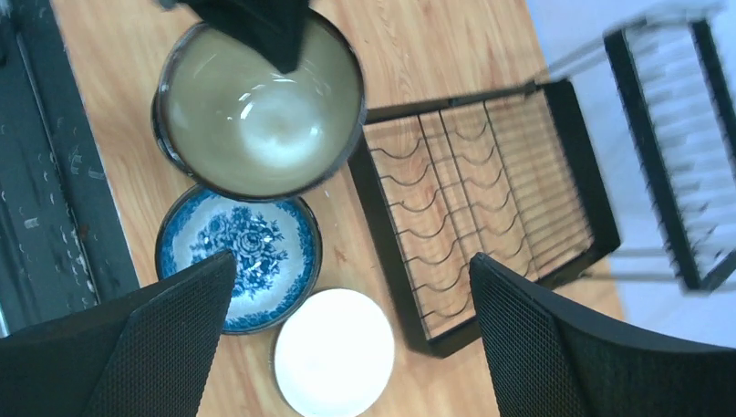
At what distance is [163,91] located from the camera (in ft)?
0.678

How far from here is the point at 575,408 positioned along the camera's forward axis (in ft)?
0.240

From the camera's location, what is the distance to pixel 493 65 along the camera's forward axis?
0.640m

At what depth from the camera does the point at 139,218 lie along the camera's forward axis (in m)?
0.372

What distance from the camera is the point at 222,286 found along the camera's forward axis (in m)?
0.136

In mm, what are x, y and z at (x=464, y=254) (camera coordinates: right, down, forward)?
(134, 63, 545)

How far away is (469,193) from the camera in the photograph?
22.35 inches

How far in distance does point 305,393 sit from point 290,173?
0.224 meters

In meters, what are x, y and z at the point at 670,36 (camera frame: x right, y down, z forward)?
(0.420, -0.239, 0.538)

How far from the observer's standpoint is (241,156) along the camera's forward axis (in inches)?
9.26

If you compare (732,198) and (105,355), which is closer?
(105,355)

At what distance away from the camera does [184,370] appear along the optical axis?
0.109 metres

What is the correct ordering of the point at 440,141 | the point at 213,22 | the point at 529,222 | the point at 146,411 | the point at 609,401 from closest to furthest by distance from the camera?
the point at 609,401 → the point at 146,411 → the point at 213,22 → the point at 440,141 → the point at 529,222

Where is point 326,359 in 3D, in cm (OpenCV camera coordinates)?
(-4.1, 14.9, 38.7)

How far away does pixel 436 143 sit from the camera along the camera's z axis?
1.817 feet

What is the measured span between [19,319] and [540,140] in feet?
2.297

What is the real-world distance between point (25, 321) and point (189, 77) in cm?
26.8

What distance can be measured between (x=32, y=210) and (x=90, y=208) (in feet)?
0.136

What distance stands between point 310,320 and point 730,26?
2.095 feet

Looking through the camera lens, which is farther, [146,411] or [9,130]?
[9,130]

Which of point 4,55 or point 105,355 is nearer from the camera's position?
point 105,355

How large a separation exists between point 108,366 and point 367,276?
0.405m

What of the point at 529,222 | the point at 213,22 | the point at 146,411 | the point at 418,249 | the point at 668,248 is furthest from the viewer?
the point at 529,222
